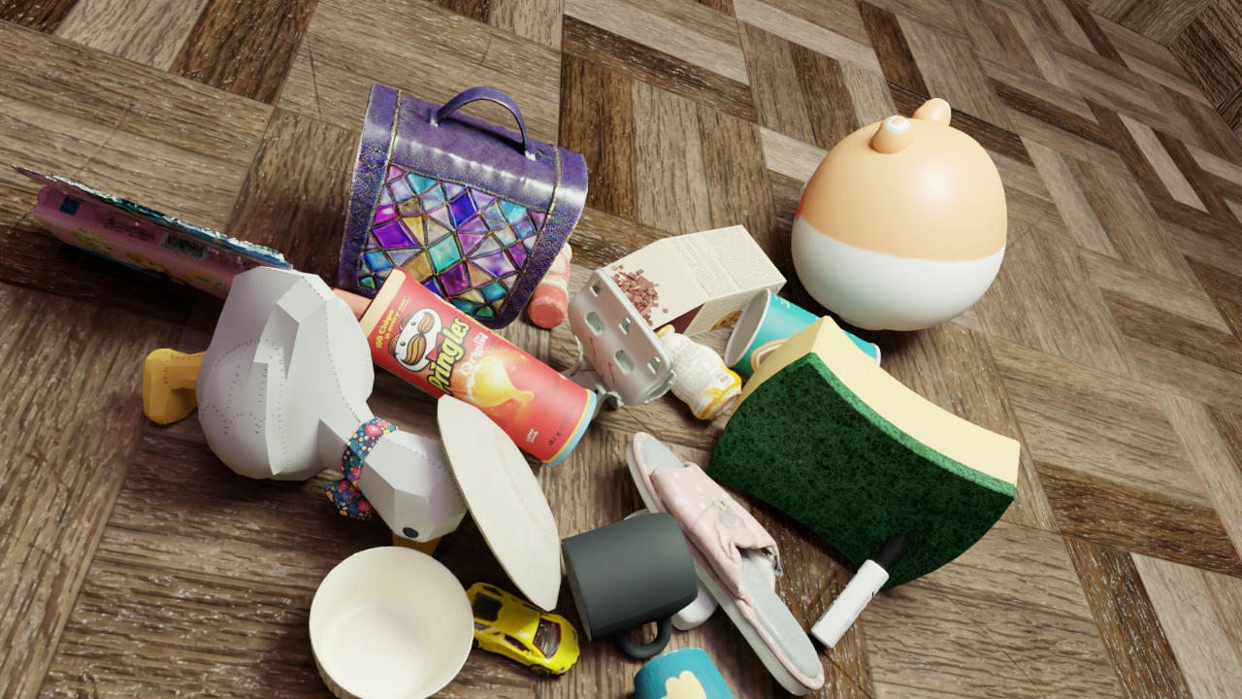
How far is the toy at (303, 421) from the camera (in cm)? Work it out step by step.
Opposite edges: (158, 349), (450, 531)
Physical size ≈ 26.3 cm
Size in the image = √((450 − 158)² + (531 − 349)²) = 344 px
Focal length ≈ 890 px
Distance = focal length × physical size / size in the image = 890 × 26.3 / 344 = 68.0 cm
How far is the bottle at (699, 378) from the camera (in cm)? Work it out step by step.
Opposite edges: (656, 332), (726, 406)
Physical size ≈ 10.9 cm
Size in the image = √((726 − 656)² + (406 − 332)²) = 102 px
Distance = focal length × physical size / size in the image = 890 × 10.9 / 102 = 95.1 cm
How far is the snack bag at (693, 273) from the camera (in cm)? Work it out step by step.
Opposite edges: (637, 310), (761, 248)
Physical size ≈ 16.2 cm
Size in the image = √((761 − 637)² + (310 − 248)²) = 139 px
Distance = focal length × physical size / size in the image = 890 × 16.2 / 139 = 103.7 cm
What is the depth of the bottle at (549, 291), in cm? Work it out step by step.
Opposite edges: (563, 246), (557, 326)
Physical size ≈ 8.7 cm
Size in the image = √((563 − 557)² + (326 − 246)²) = 80 px
Distance = focal length × physical size / size in the image = 890 × 8.7 / 80 = 96.8 cm
